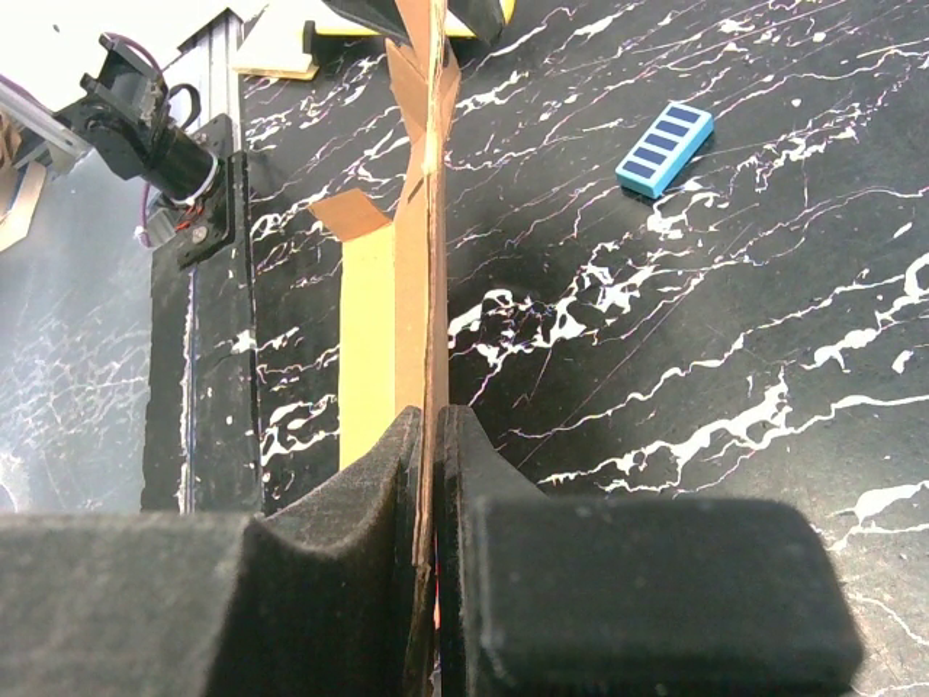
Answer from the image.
Measured along its longest side, the small blue striped block is about 61 millimetres.
In this image, the depth of the small blue striped block is roughly 342 millimetres.
